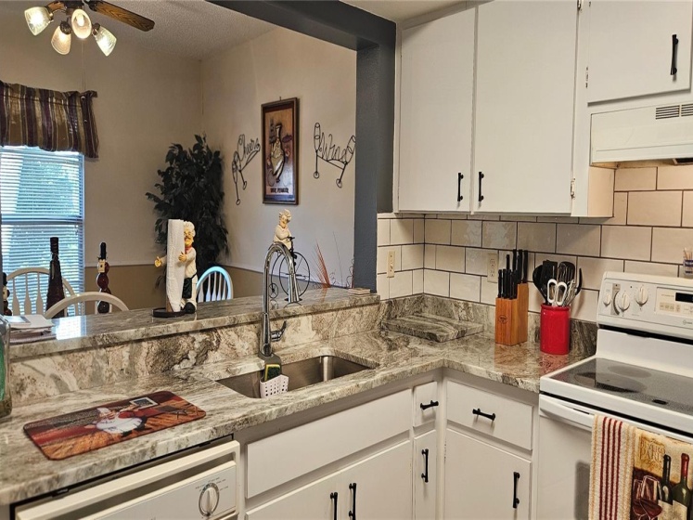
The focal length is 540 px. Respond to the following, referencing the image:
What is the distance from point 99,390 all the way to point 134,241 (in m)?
3.32

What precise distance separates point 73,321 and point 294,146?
2310 mm

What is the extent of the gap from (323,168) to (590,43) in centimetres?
208

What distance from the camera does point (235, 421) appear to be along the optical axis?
4.57ft

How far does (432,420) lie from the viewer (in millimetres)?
2025

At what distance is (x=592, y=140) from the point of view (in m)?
1.80

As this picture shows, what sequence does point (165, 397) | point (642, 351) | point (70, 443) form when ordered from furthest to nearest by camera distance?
point (642, 351), point (165, 397), point (70, 443)

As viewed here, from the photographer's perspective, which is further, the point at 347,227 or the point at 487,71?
the point at 347,227

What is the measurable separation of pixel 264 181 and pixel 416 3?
2.24 meters

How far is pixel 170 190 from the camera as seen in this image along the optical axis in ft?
15.1

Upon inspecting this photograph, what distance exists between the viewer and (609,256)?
2021 mm

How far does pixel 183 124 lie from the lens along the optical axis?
4.88 m

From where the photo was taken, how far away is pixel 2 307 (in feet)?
4.66

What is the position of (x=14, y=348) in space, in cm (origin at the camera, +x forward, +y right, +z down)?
(147, -90, 24)

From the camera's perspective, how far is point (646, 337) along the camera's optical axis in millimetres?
1810

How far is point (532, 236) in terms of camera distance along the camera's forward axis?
7.34 ft

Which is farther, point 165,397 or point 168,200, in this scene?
point 168,200

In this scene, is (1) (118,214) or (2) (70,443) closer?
(2) (70,443)

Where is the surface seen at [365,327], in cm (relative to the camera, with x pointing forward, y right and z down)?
(240, 8, 30)

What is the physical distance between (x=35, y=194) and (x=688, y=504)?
4476 mm

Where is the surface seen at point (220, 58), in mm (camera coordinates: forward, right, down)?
(4654, -1086, -1730)

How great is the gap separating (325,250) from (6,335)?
2.43m

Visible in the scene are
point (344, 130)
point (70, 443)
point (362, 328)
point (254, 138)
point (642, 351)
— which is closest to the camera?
point (70, 443)
